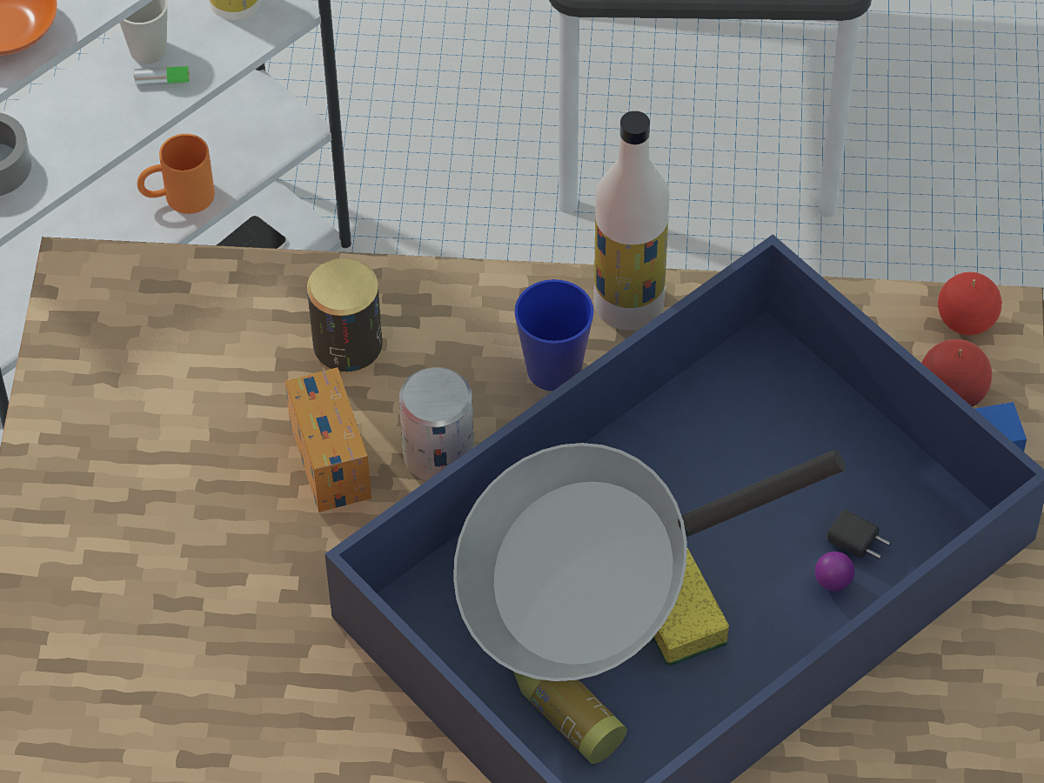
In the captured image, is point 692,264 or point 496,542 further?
point 692,264

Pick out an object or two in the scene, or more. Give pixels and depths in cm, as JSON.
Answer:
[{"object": "charger", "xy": [854, 534], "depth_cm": 317.6}]

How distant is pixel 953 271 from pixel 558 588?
1.605m

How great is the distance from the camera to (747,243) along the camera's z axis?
179.49 inches

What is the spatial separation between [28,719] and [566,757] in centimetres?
53.3

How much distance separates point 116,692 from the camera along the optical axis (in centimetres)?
310.6

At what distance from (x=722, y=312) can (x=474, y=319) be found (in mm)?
271

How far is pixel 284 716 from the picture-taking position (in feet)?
10.134

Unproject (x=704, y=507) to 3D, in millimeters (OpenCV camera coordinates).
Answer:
(175, 111, 3005)

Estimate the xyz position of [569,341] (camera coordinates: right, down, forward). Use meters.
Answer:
(0.049, -0.051, 3.221)

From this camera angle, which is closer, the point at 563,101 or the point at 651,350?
the point at 651,350

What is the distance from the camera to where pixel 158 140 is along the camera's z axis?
4344 mm

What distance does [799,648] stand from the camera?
3125 mm

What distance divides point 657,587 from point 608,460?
0.135m

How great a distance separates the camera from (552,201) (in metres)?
4.606

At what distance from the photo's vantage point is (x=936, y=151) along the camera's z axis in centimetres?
465.4

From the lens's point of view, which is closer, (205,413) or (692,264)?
(205,413)

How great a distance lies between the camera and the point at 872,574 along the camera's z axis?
317.4cm
